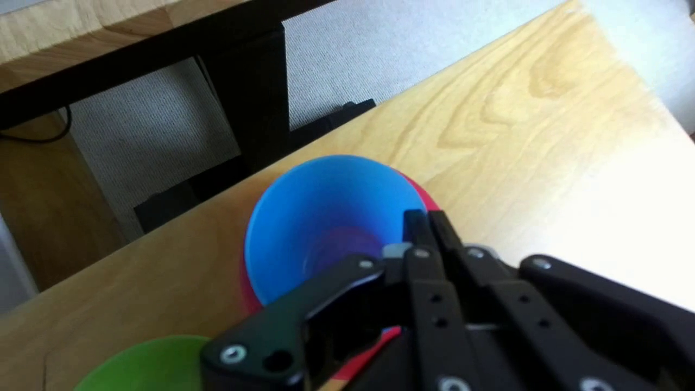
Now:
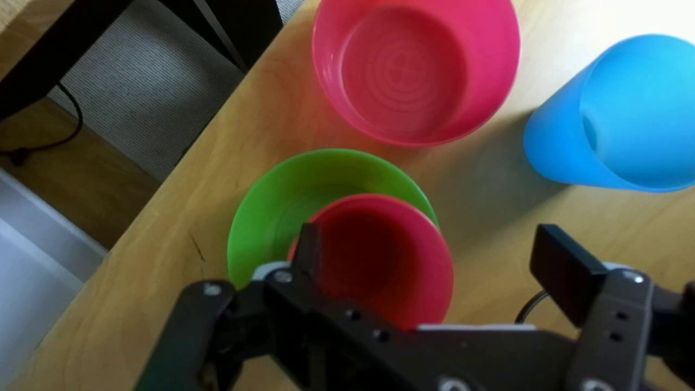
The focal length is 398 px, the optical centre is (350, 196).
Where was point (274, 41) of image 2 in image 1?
[230, 189]
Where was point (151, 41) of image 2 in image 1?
[171, 86]
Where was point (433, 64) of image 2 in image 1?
hidden
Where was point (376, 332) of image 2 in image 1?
on the gripper
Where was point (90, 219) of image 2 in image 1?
[25, 224]
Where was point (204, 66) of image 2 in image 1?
[209, 126]
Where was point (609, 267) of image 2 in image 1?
on the gripper
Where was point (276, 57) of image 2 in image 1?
[225, 204]
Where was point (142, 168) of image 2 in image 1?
[104, 195]
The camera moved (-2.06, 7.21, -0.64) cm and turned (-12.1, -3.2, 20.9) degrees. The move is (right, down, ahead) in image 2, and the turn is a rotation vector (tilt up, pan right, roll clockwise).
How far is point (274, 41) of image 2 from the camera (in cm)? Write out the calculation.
Same point in image 1: (230, 189)
Lens distortion: small
Without the rotation = (230, 189) rotated by (12.1, 3.2, -20.9) degrees = (242, 146)
Disparity in y = 146 - 41 = 105 px
Pixels from centre = 146 - 196 = -50 px
Depth = (focal length * move down - pixels from centre * move ahead) / disparity = (398 * 7.21 - (-50) * (-0.64)) / 105 = (2869.58 - 32) / 105 = 2837.58 / 105 = 27.0 cm
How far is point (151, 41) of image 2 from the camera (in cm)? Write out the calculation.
Same point in image 1: (171, 86)
Lens distortion: small
Without the rotation = (171, 86) rotated by (12.1, 3.2, -20.9) degrees = (142, 68)
Disparity in y = 68 - 41 = 27 px
Pixels from centre = 68 - 196 = -128 px
Depth = (focal length * move down - pixels from centre * move ahead) / disparity = (398 * 7.21 - (-128) * (-0.64)) / 27 = (2869.58 - 81.92) / 27 = 2787.66 / 27 = 103.2 cm
